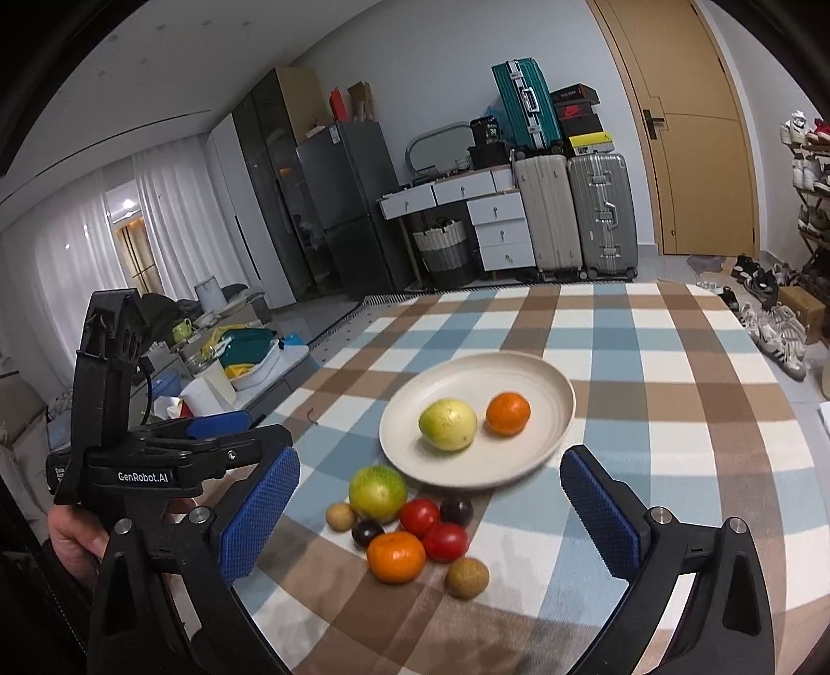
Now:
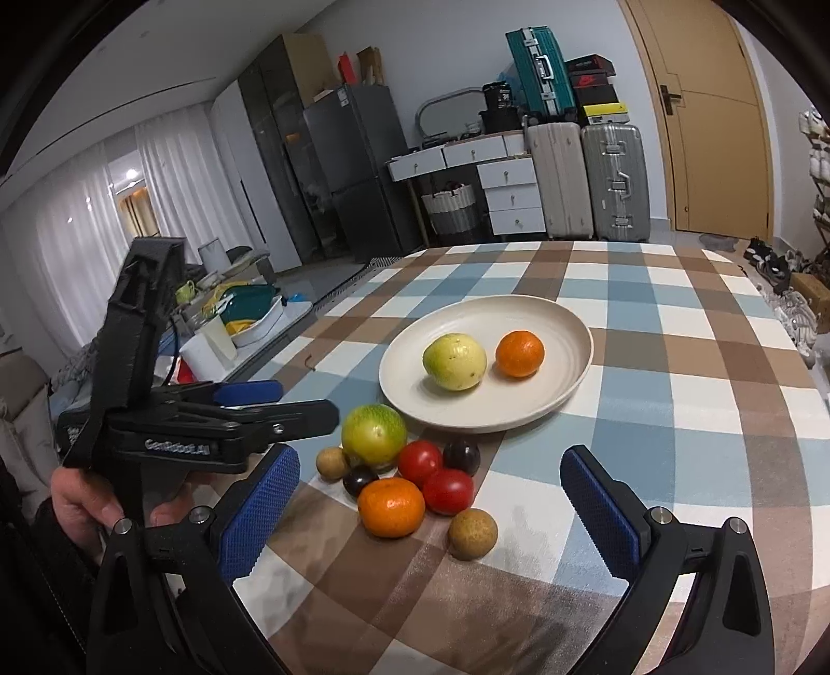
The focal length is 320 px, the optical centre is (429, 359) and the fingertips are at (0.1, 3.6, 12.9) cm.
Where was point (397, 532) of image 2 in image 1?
[402, 579]
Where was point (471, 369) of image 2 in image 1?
[463, 433]
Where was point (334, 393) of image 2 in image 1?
[338, 448]
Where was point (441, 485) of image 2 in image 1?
[439, 537]
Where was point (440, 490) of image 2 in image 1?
[438, 542]
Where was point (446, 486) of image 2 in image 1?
[443, 538]
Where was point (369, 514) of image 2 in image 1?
[377, 564]
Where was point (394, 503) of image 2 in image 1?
[399, 554]
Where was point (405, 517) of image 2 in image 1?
[409, 566]
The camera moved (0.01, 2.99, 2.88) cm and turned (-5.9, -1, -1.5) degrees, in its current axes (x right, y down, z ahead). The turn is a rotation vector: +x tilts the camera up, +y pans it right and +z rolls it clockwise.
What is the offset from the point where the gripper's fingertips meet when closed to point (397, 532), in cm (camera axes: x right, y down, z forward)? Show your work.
Match in image 1: (402, 579)
Lens distortion: too large to triangulate
Depth: about 18.4 cm
Right of the camera: about -2.1 cm
Down from the camera: about 11.2 cm
From the fingertips = (right, down, depth) - fingertips = (-2.1, 11.2, 18.4) - (0.1, 3.6, 12.9) = (-2.2, 7.6, 5.5) cm
Between the fingers? no
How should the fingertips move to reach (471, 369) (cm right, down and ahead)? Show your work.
Match in image 1: (463, 433)
Lens distortion: small
With the camera's turn undone = (463, 433) rotated by (5.9, 1, 1.5) degrees = (466, 400)
Disparity in y = 400 - 369 = 31 px
Pixels from centre = 400 - 359 = 41 px
Depth = (focal length * move down - pixels from centre * move ahead) / disparity = (320 * 2.99 - 41 * 2.88) / 31 = (956.8 - 118.08) / 31 = 838.72 / 31 = 27.1 cm
Right of the camera = (x - centre x) * depth / focal length = (471 - 429) * 27.1 / 320 = 3.6 cm
Down from the camera = (y - centre y) * depth / focal length = (369 - 359) * 27.1 / 320 = 0.8 cm
From the fingertips = (right, down, depth) - fingertips = (3.6, 0.8, 27.1) - (0.1, 3.6, 12.9) = (3.5, -2.8, 14.2) cm
Between the fingers? no
